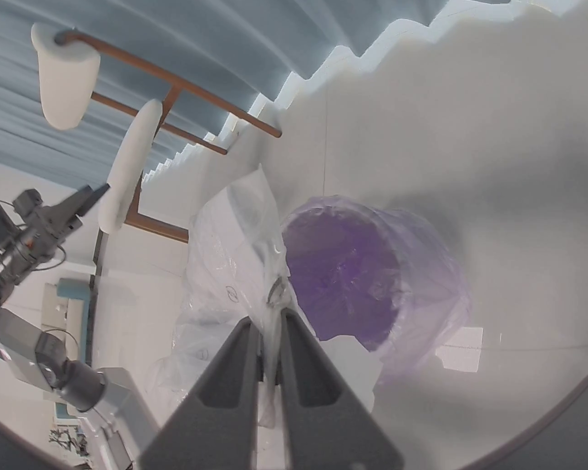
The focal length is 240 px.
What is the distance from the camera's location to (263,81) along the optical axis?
2.366ft

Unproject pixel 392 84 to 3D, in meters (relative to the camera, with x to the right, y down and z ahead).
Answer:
(0.274, -0.389, 0.527)

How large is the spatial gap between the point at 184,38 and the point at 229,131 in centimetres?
53.2

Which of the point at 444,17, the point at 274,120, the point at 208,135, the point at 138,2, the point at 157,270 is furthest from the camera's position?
the point at 157,270

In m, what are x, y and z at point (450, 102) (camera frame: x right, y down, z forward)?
(0.366, -0.283, 0.428)

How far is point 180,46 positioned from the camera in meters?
0.592

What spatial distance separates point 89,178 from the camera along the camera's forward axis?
1.804 m

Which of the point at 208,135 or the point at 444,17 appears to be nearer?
the point at 444,17

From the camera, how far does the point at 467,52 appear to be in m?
0.393

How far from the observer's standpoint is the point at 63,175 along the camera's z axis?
1685mm

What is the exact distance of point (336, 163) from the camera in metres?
0.615

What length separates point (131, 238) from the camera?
1856mm

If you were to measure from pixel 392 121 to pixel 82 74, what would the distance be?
31.69 inches

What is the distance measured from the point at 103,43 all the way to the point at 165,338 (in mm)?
1280

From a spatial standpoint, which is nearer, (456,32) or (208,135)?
(456,32)

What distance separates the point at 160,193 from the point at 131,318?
3.223 feet

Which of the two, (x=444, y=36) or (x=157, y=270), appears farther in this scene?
(x=157, y=270)

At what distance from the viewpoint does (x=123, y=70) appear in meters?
0.617

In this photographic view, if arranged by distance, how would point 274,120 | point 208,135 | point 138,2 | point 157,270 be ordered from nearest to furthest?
point 138,2 < point 274,120 < point 208,135 < point 157,270

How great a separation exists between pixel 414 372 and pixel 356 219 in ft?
1.155

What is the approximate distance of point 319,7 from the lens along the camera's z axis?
412mm

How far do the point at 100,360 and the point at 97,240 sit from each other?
181.8 centimetres

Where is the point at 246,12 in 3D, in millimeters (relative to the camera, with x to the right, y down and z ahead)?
(-115, -576, 441)
